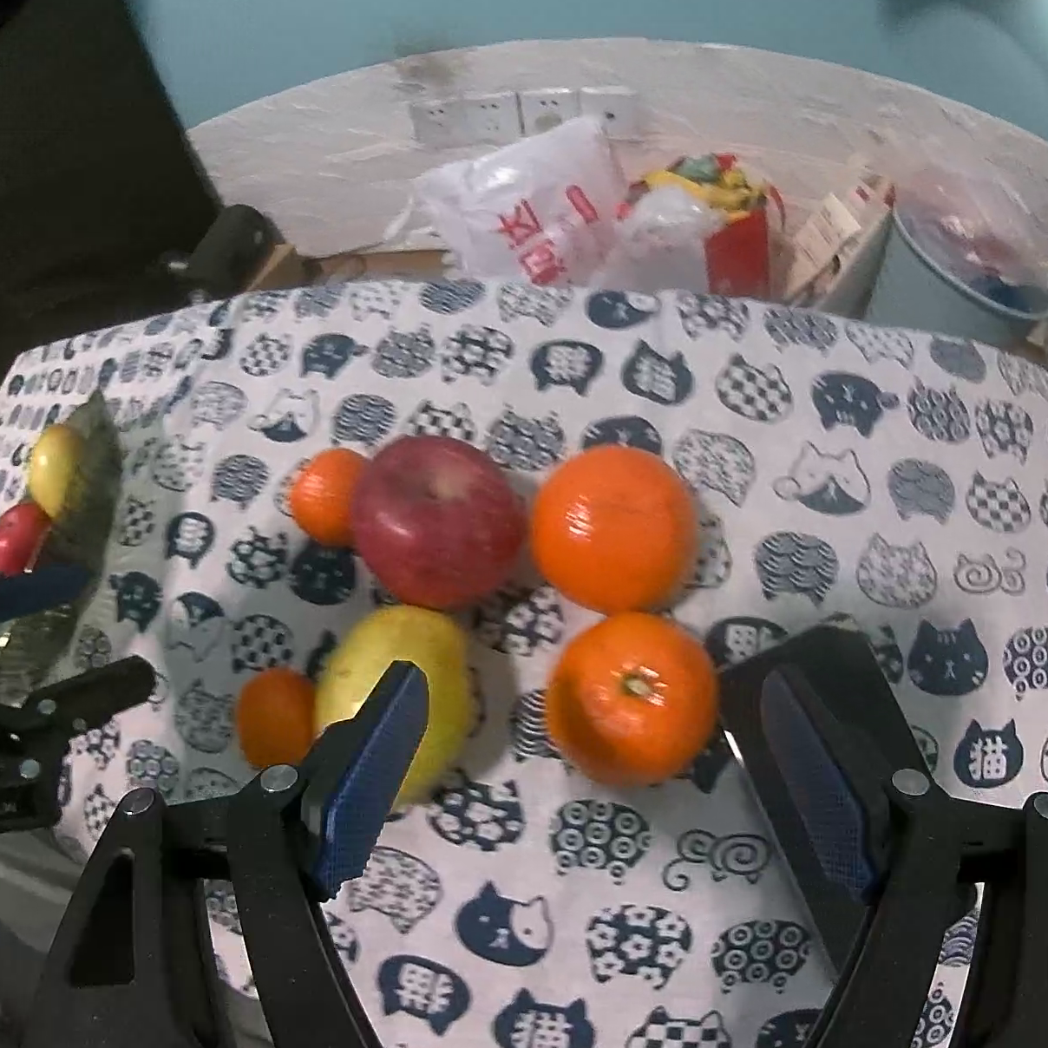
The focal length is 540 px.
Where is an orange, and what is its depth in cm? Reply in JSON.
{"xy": [632, 688], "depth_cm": 16.8}
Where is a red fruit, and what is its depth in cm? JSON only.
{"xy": [439, 524], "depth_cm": 18.8}
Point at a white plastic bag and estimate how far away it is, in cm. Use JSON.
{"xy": [530, 211], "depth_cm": 58.3}
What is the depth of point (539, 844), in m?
0.189
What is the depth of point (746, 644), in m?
0.223
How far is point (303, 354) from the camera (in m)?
0.289
